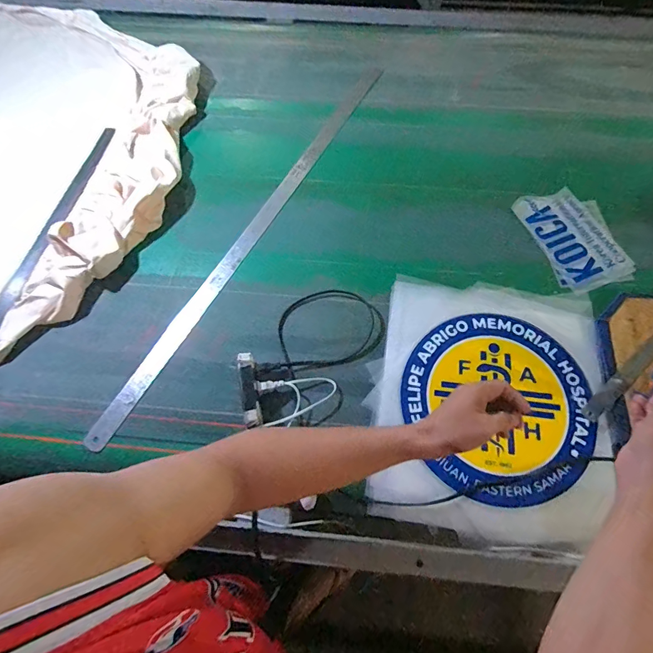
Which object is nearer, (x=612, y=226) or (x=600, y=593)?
(x=600, y=593)

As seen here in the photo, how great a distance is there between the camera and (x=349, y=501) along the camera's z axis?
0.584 metres

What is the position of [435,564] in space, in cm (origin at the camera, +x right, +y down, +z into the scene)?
(15.3, 32.7, 55.7)

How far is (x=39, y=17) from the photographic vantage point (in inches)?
47.02

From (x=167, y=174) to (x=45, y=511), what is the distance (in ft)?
2.338

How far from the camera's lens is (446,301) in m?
0.686

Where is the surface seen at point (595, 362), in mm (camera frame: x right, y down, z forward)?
(445, 58, 618)

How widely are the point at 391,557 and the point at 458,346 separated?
0.327m

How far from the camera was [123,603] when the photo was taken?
9.32 inches

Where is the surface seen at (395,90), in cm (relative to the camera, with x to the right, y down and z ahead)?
(18.0, -60.8, 95.6)

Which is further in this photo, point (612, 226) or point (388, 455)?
point (612, 226)

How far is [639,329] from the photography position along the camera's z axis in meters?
0.621

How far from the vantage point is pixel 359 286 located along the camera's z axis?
0.718m

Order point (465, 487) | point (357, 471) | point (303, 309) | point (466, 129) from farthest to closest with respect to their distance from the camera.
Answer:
point (466, 129) > point (303, 309) > point (465, 487) > point (357, 471)

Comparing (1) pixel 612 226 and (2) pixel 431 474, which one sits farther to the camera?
(1) pixel 612 226

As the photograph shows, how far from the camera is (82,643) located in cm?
20.6

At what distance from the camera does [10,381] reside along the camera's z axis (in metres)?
0.702

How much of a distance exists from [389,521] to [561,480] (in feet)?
0.844

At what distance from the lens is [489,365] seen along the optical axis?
63.7cm

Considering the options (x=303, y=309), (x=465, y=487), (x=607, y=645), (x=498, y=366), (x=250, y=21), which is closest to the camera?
(x=607, y=645)

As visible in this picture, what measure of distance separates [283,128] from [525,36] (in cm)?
76.4

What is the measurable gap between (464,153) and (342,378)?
0.572 metres

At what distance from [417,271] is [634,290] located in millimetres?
386
